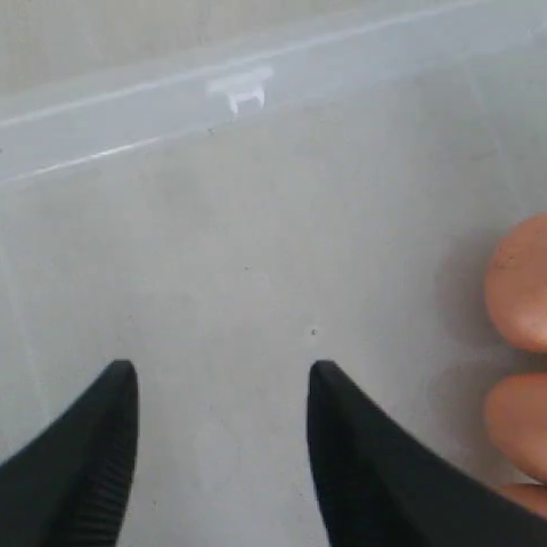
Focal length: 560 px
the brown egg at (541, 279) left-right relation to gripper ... right
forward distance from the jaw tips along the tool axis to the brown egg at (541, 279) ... 8.9cm
